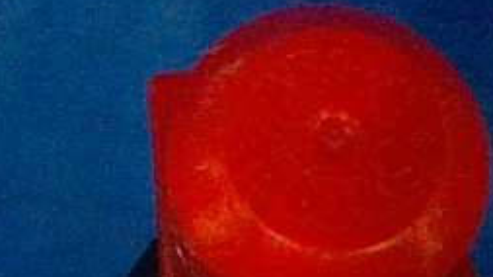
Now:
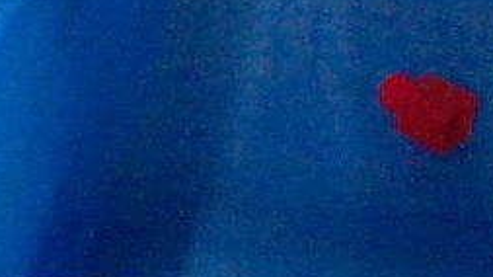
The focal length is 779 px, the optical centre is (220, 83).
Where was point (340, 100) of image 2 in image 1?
[172, 21]
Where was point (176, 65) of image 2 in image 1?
out of view
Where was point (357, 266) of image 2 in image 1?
out of view
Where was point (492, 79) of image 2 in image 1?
out of view
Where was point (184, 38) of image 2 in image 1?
out of view
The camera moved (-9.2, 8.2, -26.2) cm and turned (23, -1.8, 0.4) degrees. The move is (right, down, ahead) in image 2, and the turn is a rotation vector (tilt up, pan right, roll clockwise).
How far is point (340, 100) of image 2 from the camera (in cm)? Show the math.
Match in image 1: (172, 21)
Lens distortion: small
Corrected for the turn = (172, 21) rotated by (-23, 1.8, -0.4) degrees = (196, 343)
Parallax in y = 343 − 100 = 243 px
Pixels from centre = 343 − 83 = 260 px
Depth = (focal length × move down − pixels from centre × move ahead) ÷ parallax = (779 × 8.2 − 260 × (-26.2)) ÷ 243 = (6387.8 − (-6812)) ÷ 243 = 13199.8 ÷ 243 = 54.3 cm
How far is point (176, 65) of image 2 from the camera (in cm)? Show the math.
Match in image 1: out of view, so can't triangulate
Depth ≈ 57.8 cm
